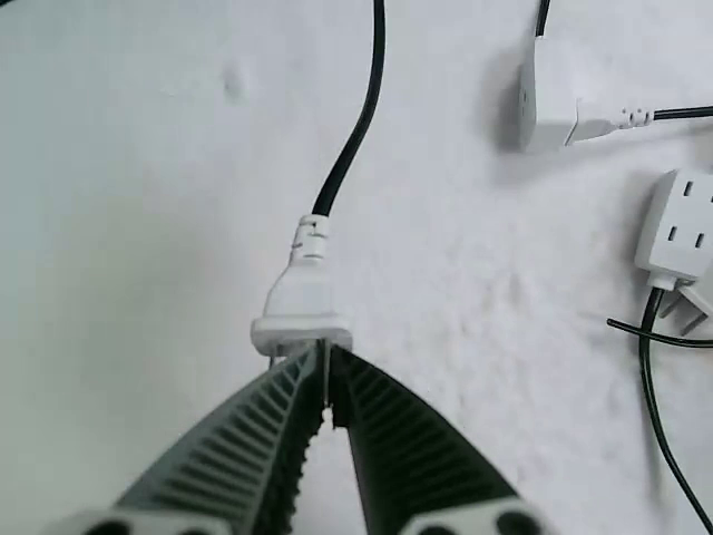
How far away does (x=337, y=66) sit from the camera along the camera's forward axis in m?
0.293

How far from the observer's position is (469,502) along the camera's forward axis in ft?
0.270

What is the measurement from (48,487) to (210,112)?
0.901 feet

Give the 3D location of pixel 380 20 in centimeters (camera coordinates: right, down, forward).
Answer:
(1.3, -14.0, 28.7)

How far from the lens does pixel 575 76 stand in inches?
10.34

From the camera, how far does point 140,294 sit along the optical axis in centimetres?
32.5

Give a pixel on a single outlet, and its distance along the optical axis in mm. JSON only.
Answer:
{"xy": [546, 94], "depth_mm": 239}

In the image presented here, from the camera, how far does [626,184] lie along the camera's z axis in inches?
10.15

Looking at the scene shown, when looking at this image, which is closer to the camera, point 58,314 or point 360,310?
point 360,310

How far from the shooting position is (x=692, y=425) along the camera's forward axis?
25.1 centimetres

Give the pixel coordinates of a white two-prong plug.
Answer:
(303, 311)

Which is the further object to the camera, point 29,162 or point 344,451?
point 29,162

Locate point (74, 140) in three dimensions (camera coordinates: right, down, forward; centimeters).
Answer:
(-18.9, -8.4, 33.7)

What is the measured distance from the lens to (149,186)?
0.323 meters

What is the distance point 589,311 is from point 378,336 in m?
0.113

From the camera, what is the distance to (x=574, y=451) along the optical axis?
0.264 metres

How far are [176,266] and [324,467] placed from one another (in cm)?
15.3

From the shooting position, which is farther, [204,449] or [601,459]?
[601,459]

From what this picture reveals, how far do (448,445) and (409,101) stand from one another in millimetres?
228
